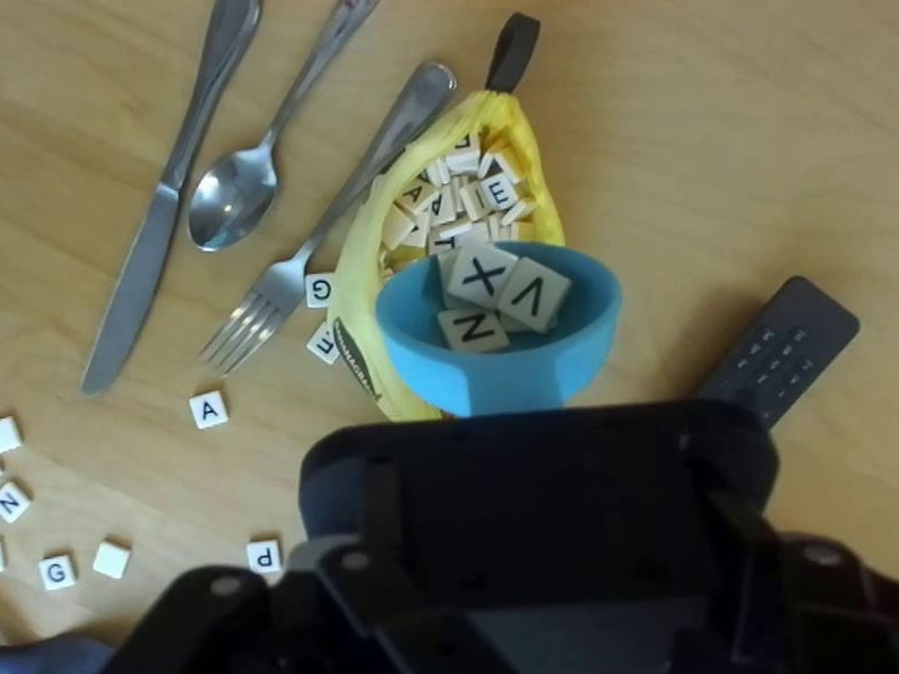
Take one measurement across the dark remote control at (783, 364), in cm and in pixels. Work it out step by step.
Actual span ≈ 4.5 cm
Edges: (744, 331), (808, 386)
Span in the image = sqrt((808 - 744)^2 + (386 - 331)^2) = 84 px
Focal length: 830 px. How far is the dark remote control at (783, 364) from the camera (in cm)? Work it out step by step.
Distance = focal length * actual span / span in the image = 830 * 4.5 / 84 = 44.5 cm
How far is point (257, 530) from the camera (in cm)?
50.2
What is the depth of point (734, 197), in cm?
45.4
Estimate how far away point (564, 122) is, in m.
0.458
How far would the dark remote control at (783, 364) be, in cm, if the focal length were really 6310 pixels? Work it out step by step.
Distance = focal length * actual span / span in the image = 6310 * 4.5 / 84 = 338.0 cm
